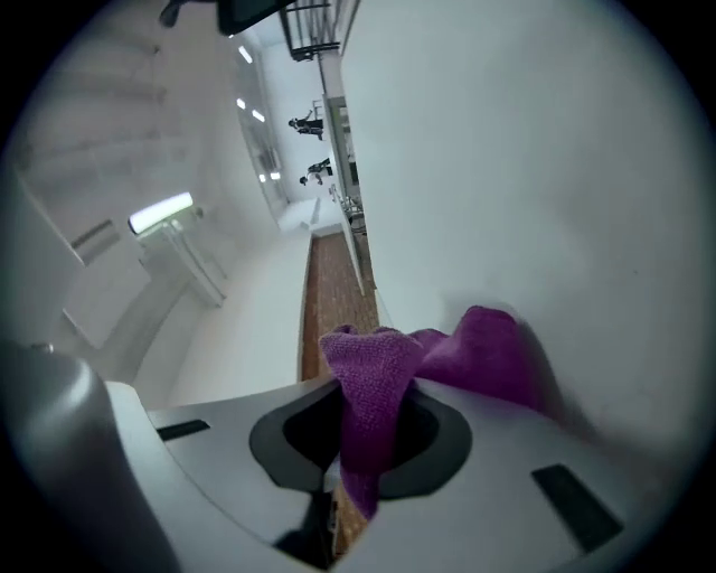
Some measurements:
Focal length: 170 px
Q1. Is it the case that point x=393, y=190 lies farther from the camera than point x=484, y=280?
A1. yes

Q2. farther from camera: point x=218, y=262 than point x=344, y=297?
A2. yes

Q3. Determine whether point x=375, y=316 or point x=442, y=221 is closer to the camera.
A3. Point x=442, y=221.

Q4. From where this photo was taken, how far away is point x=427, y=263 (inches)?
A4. Roughly 7.0 in.

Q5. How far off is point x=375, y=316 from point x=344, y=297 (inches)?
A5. They're about 18.5 in apart.

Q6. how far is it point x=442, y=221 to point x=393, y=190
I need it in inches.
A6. It comes to 4.4 in.

